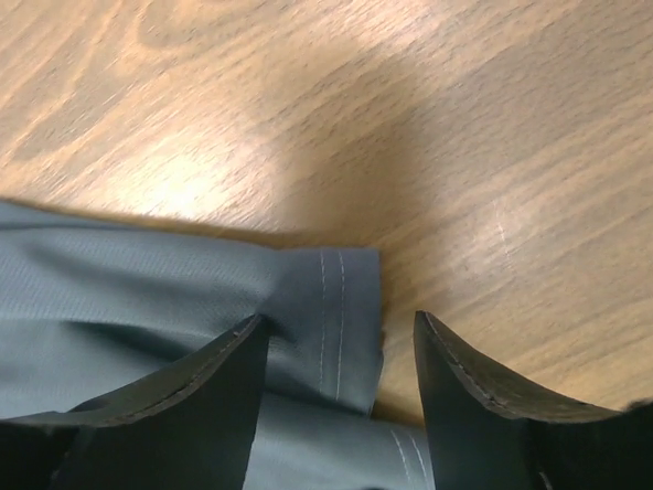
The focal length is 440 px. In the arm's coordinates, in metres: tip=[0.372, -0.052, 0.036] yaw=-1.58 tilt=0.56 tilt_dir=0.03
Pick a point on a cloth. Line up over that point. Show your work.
Cloth: at (106, 302)
Going straight down, the gripper lands at: (340, 320)
Error right in the image ≈ -0.079 m
Error up in the image ≈ 0.008 m
Image right, in the arm's axes = (cos(yaw), sin(yaw)) = (cos(-1.58), sin(-1.58)) = (-0.009, -1.000)
Image up, in the arm's axes = (-sin(yaw), cos(yaw)) = (1.000, -0.009)
Move = error right · image right + error up · image up = -0.079 · (-0.009, -1.000) + 0.008 · (1.000, -0.009) = (0.009, 0.079) m
Goal = tip + move = (0.372, -0.052) + (0.009, 0.079) = (0.381, 0.027) m
Distance to move = √(0.009² + 0.079²) = 0.080 m
Lined up before the move (within 0.02 m)? 0.080 ≥ 0.02, so no
